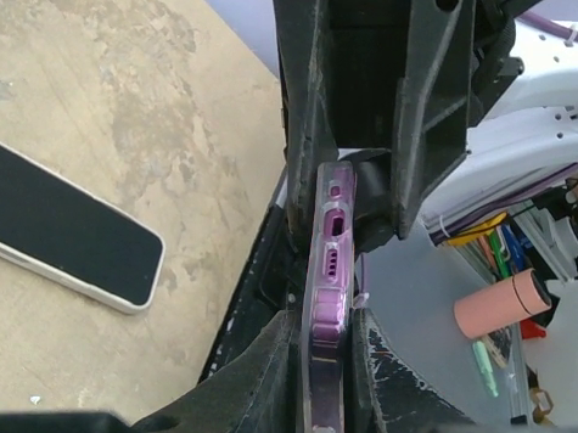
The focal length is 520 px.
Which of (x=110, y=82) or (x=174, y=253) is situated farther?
(x=110, y=82)

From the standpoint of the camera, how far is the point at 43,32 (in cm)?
47.5

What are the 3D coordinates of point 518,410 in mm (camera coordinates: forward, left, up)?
(790, -369, -312)

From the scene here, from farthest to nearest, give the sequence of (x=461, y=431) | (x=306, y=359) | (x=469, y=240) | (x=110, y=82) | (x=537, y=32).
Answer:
(x=469, y=240)
(x=110, y=82)
(x=537, y=32)
(x=306, y=359)
(x=461, y=431)

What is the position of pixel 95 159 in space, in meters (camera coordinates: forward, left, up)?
(0.451, 0.156, 0.046)

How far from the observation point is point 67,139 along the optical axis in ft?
1.448

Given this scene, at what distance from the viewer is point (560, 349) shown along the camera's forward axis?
2630 millimetres

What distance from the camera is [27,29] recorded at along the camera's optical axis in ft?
1.525

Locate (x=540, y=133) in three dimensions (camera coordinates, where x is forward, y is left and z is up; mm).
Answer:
(460, -233, 77)

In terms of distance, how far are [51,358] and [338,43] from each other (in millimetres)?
272

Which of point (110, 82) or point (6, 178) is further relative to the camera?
point (110, 82)

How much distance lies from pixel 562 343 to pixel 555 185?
7.589 feet

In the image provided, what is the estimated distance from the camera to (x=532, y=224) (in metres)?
1.364

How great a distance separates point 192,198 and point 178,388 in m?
0.182

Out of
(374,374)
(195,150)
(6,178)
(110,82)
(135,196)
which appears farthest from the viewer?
(195,150)

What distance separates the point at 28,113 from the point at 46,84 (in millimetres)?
39

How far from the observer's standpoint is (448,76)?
19.5 cm

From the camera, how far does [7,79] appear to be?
428 millimetres

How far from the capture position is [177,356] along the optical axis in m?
0.415

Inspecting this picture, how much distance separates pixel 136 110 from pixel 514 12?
35.4 cm

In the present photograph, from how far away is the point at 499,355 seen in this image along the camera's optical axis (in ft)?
2.671

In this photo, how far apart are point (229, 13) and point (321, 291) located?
2.220 feet

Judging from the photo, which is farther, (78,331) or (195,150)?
(195,150)
